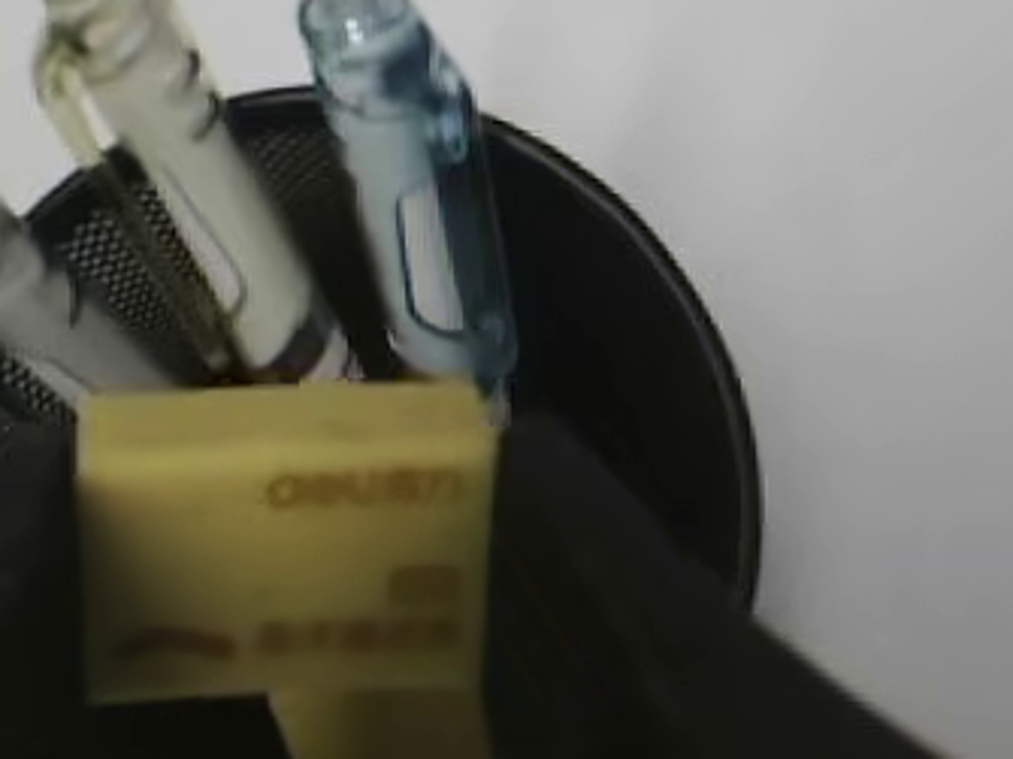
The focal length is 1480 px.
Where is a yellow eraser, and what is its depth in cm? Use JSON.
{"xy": [294, 618], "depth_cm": 11.4}
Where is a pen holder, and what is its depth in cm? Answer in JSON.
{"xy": [663, 373], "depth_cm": 15.5}
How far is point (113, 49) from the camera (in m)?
0.121
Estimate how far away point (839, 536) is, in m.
0.219
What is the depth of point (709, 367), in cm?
14.4
